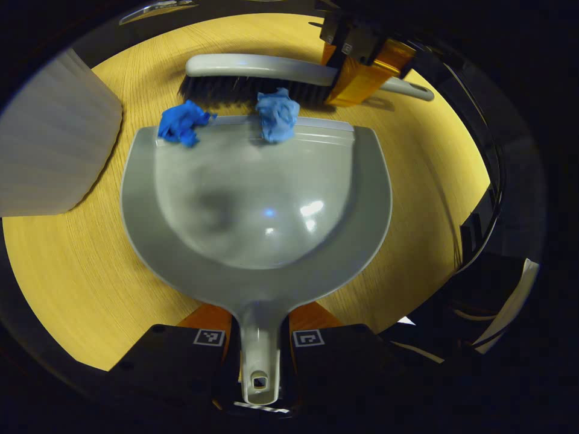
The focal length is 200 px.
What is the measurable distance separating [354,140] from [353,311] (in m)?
0.194

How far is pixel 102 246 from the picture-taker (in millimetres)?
118

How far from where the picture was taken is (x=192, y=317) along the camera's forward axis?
85 millimetres

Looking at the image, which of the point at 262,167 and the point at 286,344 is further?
the point at 262,167

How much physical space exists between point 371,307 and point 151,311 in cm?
23.1

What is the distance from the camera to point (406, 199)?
0.192m

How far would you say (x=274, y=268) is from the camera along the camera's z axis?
0.471 ft

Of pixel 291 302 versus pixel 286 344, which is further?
pixel 291 302

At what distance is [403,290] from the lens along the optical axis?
193 mm

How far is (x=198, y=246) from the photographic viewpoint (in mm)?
135

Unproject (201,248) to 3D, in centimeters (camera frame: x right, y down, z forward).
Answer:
(-6.7, 2.8, 13.5)

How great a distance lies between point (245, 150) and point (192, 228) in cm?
8.2

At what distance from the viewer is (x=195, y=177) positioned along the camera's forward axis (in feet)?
0.444

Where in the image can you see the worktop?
[73, 266]

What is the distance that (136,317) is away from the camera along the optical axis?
0.401 feet

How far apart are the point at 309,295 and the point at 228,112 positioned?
0.182 meters

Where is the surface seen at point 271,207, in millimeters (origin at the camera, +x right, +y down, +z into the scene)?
(-14, -9, 147)

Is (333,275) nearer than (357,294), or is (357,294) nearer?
(333,275)
